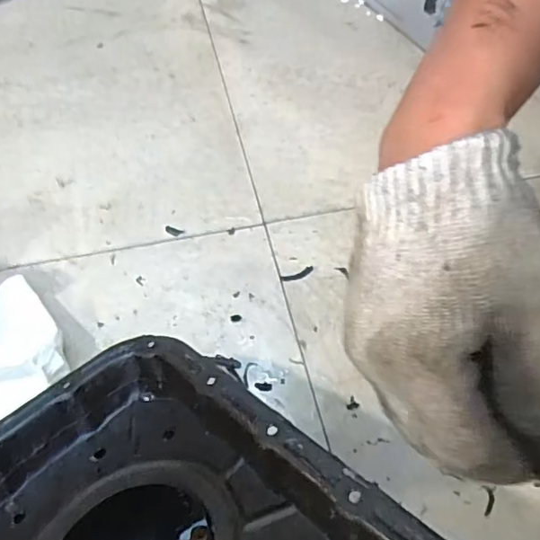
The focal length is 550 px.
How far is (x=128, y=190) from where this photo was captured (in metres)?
0.584

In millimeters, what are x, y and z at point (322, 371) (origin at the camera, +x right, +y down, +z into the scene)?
(47, 91, 496)

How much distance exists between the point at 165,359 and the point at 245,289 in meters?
0.179

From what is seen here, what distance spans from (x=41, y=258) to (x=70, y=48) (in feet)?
0.990

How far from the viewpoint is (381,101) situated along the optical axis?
26.57 inches

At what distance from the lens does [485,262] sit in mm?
187

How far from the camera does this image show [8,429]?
350mm

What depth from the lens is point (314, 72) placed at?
2.247 ft

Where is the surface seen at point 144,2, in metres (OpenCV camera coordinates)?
(-0.166, -0.355, 0.739)

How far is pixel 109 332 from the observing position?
0.510 metres

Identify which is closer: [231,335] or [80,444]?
[80,444]

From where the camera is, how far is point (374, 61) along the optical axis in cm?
70.9

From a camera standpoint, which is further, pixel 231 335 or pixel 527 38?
pixel 231 335

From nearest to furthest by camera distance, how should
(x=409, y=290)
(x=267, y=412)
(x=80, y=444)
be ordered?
(x=409, y=290), (x=267, y=412), (x=80, y=444)

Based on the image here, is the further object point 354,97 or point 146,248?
point 354,97

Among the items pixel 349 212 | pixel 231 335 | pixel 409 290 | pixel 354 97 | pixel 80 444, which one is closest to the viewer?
pixel 409 290

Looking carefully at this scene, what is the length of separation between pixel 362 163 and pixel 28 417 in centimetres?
42.9

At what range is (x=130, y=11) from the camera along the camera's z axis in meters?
0.728

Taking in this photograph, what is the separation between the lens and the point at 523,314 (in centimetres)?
18.9

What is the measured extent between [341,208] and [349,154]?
7.7cm

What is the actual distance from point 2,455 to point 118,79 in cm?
46.7

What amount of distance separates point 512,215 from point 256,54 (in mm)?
576

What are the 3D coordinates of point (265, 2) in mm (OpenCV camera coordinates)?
(-6, -367, 759)
